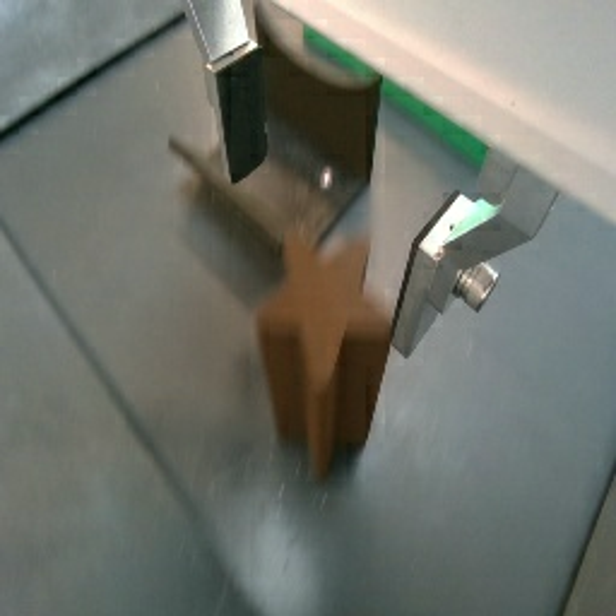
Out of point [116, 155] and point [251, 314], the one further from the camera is point [116, 155].
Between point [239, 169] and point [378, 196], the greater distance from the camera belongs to point [378, 196].
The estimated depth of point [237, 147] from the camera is 5.4 inches.
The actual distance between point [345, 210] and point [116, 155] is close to 8.4 inches.
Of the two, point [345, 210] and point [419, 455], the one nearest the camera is point [419, 455].
